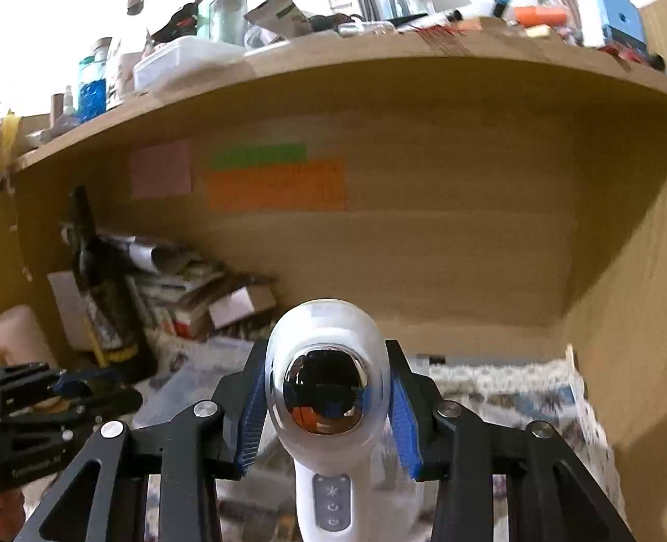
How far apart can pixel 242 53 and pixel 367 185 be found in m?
0.248

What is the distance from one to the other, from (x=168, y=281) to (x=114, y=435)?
379 millimetres

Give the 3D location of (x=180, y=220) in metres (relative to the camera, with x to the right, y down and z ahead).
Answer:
(-0.250, -0.083, 0.473)

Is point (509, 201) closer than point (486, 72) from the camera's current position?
No

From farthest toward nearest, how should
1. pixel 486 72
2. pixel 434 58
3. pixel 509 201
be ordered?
pixel 509 201 > pixel 486 72 > pixel 434 58

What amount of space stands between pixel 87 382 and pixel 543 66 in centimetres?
36.0

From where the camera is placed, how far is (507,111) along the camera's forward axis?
0.984ft

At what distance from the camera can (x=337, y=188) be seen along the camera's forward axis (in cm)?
39.5

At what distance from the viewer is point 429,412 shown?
7.8cm

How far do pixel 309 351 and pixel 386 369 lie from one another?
27 millimetres

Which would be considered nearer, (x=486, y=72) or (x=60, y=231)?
(x=486, y=72)

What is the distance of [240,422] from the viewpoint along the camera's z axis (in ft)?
0.244

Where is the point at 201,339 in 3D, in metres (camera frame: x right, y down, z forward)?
(-0.187, 0.098, 0.417)

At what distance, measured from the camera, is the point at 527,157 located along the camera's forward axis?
1.031 feet

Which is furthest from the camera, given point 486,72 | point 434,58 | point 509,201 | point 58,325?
point 58,325

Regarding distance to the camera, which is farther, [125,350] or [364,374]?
[125,350]

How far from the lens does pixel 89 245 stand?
1.055 ft

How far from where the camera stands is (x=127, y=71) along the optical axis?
0.693 feet

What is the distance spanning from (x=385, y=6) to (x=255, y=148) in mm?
251

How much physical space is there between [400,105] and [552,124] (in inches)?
7.58

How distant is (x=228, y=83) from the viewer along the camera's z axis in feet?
0.547

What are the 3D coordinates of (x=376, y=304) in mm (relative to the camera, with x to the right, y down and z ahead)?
(60, 47, 443)

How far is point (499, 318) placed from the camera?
0.401 meters
